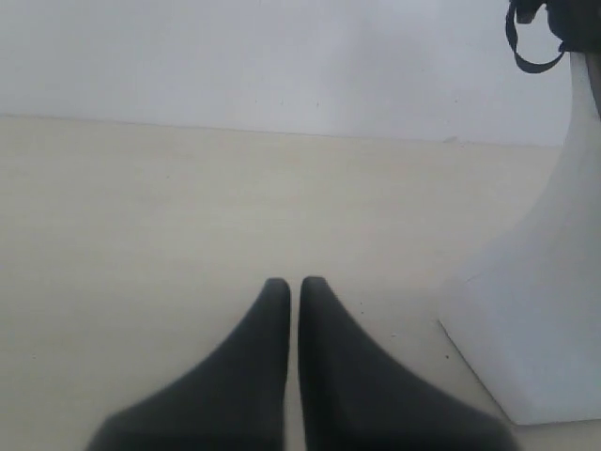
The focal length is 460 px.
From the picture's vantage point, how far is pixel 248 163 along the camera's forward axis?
0.56 meters

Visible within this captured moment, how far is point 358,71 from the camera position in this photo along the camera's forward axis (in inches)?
23.76

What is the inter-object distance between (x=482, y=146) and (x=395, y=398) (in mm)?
688

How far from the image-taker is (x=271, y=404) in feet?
0.20

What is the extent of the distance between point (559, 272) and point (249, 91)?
0.44 meters

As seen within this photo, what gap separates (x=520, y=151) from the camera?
693mm

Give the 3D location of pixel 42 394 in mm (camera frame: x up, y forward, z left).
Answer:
(-112, 277, 151)

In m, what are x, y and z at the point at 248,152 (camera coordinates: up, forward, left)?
(0.066, 0.588, 0.064)

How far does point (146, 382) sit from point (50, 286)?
121 mm

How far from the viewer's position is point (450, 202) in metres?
0.53

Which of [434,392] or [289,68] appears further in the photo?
[289,68]

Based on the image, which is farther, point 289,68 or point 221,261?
point 289,68

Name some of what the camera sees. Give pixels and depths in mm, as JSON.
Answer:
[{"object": "black strap", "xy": [531, 42], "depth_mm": 591}]

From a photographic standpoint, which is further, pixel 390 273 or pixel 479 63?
pixel 479 63

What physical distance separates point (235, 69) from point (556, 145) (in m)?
0.47

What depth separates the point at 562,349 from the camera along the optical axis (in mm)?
281

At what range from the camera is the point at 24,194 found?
450 mm

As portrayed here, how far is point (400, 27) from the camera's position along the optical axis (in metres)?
0.58
